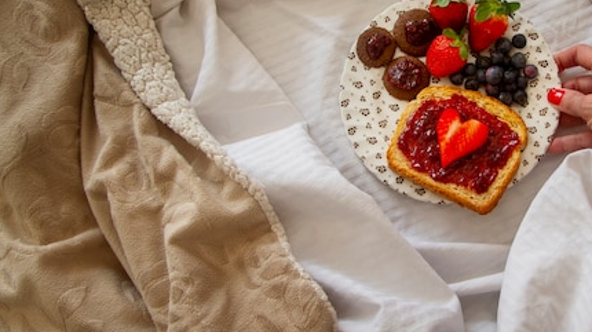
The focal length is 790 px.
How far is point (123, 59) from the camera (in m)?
0.719
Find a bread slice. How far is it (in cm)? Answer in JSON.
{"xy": [478, 157], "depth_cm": 73.1}
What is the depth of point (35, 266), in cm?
65.1
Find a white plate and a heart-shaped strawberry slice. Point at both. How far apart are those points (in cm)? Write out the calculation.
White plate: pixel (384, 109), depth ~ 76.2 cm
Heart-shaped strawberry slice: pixel (459, 135), depth ~ 72.0 cm
Difference across the image ~ 7.3 cm
Depth difference = 76.2 - 72.0 = 4.2 cm
Total distance = sqrt(difference across the image**2 + depth difference**2) = sqrt(7.3**2 + 4.2**2) = 8.4 cm
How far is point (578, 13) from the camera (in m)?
0.809
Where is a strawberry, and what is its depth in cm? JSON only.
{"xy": [489, 19], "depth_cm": 74.6}
